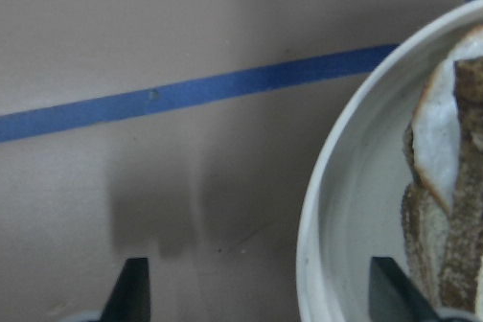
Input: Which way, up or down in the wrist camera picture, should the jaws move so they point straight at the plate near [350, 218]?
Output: Up, as the camera sees it.
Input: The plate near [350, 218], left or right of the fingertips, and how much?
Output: Roughly 4 cm right for the plate near [350, 218].
